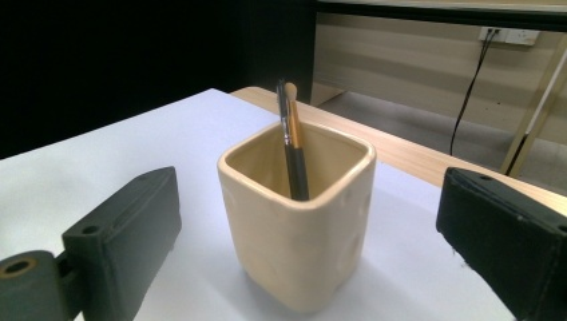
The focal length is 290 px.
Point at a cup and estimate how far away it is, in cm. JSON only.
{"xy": [298, 238], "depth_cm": 15.8}
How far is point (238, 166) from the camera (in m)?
0.200
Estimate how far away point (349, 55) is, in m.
1.506
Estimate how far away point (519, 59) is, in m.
1.069
